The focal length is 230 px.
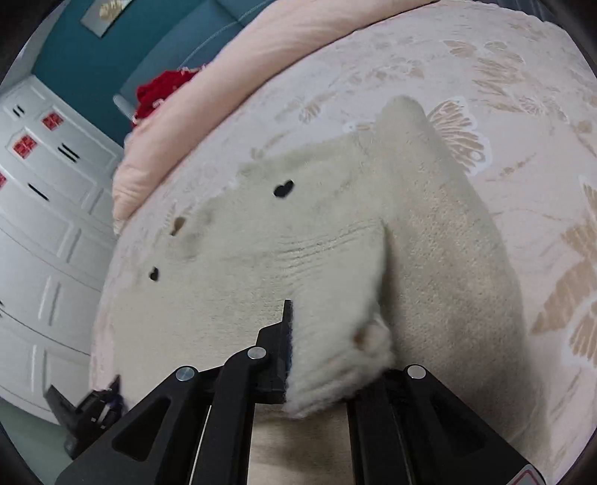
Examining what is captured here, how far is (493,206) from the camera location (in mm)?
96

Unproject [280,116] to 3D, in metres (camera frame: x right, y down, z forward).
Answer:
(-0.029, -0.206, 0.311)

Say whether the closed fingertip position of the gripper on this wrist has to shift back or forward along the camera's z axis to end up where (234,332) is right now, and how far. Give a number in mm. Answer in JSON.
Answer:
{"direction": "forward", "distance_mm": 27}

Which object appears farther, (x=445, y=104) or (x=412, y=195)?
(x=445, y=104)

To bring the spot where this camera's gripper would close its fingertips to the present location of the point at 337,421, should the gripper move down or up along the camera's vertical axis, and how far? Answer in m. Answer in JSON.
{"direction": "down", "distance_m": 0.041}

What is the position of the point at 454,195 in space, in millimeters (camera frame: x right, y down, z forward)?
(66, -24, 81)

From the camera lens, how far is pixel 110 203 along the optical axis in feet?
4.02

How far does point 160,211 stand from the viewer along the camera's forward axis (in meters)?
0.46

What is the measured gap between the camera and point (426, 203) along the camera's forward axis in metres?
0.09

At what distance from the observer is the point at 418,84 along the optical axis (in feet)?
0.59

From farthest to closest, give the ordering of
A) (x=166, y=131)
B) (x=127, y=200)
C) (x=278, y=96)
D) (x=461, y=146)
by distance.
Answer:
(x=127, y=200) > (x=166, y=131) > (x=278, y=96) > (x=461, y=146)

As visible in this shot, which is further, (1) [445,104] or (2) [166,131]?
(2) [166,131]

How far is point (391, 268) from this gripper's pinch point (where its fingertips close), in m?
0.06

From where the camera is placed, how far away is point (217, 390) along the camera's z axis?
5.9cm

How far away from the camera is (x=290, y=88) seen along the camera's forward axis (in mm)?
369

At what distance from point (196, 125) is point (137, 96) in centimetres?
64.9

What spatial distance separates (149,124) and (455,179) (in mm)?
1065

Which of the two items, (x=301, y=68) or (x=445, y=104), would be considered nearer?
(x=445, y=104)

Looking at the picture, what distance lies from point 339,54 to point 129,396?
28.96 inches

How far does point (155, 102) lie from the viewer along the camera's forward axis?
0.74 meters

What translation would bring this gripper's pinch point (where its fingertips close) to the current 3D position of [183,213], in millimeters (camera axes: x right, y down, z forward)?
(-194, -101, 219)

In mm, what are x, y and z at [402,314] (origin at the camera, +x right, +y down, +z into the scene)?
(45, 28, 93)

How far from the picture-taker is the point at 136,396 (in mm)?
199

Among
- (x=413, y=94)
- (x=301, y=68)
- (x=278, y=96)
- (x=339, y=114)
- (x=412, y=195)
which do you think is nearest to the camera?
(x=412, y=195)

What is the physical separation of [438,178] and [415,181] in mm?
12

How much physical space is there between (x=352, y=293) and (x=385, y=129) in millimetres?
94

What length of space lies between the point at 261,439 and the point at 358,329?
0.285 feet
